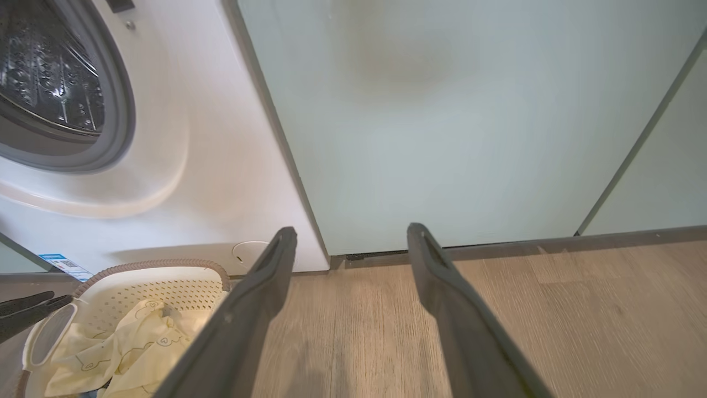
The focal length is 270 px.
<question>Please tell me the depth of the blue-edged QR sticker at (65, 267) as seen from the camera. (Unit: cm)</question>
<answer>55.1 centimetres</answer>
<question>what depth is the white washing machine at (210, 166) at
(Unit: cm)</question>
<answer>33.7 centimetres</answer>
<question>Let me know the depth of the pale mint-green cabinet at (469, 110). (Unit: cm)</question>
<answer>28.2 centimetres</answer>
<question>distance the white washing machine at (210, 166) and the blue-edged QR sticker at (65, 267)
(Unit: cm)</question>
<answer>53.0 centimetres</answer>
<question>Let me know the depth of pixel (180, 164). (Unit: cm)</question>
<answer>34.6 centimetres</answer>
<question>Quick one: pixel (392, 176) or the cream basket at (187, 276), which is farther out from the camera?</question>
<answer>the cream basket at (187, 276)</answer>
<question>How far is the pale mint-green cabinet at (469, 110) from the cream basket at (187, 276), in cm?</question>
<answer>49.8 centimetres</answer>
<question>quick check: pixel (142, 375) or pixel (330, 87) closer to cam?</question>
<answer>pixel (330, 87)</answer>
